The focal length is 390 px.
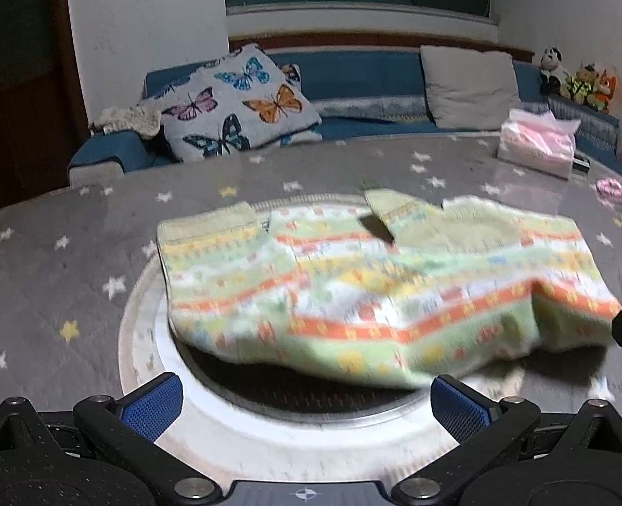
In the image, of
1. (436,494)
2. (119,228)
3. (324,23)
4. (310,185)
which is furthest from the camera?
(324,23)

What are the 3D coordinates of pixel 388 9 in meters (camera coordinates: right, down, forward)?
(0.524, -1.678, 2.233)

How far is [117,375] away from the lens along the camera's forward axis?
0.233 metres

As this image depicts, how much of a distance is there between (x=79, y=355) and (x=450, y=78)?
2.048 meters

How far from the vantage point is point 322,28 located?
2197 millimetres

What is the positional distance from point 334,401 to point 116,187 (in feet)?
1.478

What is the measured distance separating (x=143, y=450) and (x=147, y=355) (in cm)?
20.1

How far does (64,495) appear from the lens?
4.6cm

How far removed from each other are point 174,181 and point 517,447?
1.670ft

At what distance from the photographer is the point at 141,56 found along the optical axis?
1.634 metres

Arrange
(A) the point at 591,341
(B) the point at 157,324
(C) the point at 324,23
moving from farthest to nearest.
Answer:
1. (C) the point at 324,23
2. (B) the point at 157,324
3. (A) the point at 591,341

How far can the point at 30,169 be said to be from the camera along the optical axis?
5.917 feet

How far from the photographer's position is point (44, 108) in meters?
1.666

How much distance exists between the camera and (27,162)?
5.825 ft

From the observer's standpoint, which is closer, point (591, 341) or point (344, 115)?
point (591, 341)

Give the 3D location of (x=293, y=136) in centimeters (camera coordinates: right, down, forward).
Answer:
(-7.3, -48.0, 154.5)

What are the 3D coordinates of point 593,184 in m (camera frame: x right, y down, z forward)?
(0.447, -0.118, 0.488)

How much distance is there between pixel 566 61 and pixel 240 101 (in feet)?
6.899

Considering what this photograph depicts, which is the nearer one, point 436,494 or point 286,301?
point 436,494

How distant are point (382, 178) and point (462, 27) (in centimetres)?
272.2

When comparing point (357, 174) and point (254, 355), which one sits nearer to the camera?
point (254, 355)

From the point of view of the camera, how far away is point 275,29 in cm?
212.9

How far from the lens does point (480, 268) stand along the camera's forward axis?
0.252 metres
